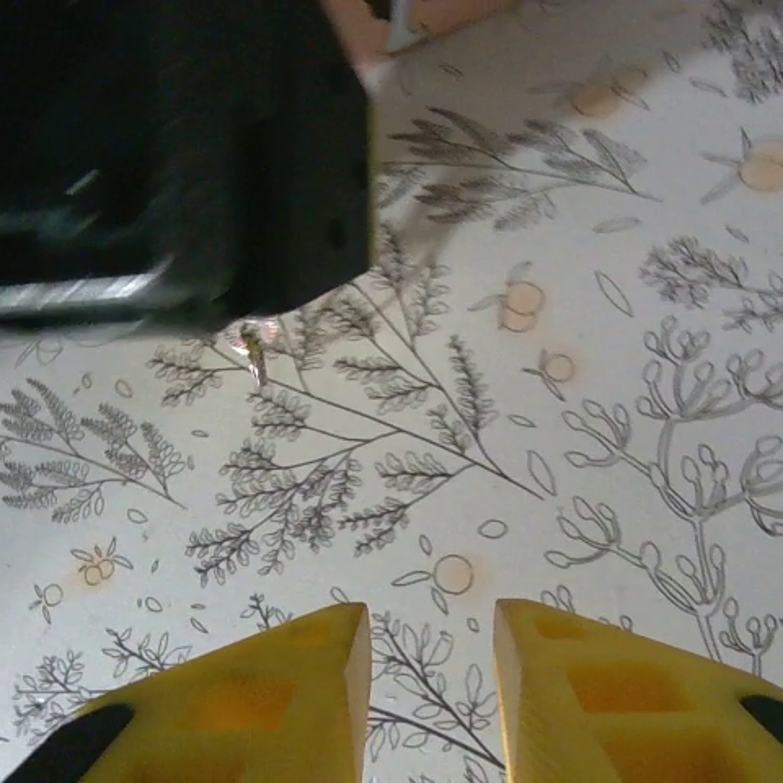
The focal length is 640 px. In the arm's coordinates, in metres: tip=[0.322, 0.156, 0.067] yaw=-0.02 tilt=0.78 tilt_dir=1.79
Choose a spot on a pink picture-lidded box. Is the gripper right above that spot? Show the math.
Pink picture-lidded box: at (377, 28)
Going straight down, the gripper lands at: (485, 620)
Gap right in the image ≈ -0.021 m
Gap up in the image ≈ 0.163 m
Image right, in the arm's axes = (cos(yaw), sin(yaw)) = (cos(-0.02), sin(-0.02)) = (1.000, -0.020)
Image up, in the arm's axes = (-sin(yaw), cos(yaw)) = (0.020, 1.000)
Move = gap right × image right + gap up × image up = -0.021 × (1.000, -0.020) + 0.163 × (0.020, 1.000) = (-0.018, 0.163) m
Goal = tip + move = (0.322, 0.156) + (-0.018, 0.163) = (0.304, 0.319) m
Distance to move = √((-0.018)² + 0.163²) = 0.164 m
Lined up (within 0.02 m)? 0.164 ≥ 0.02, so no
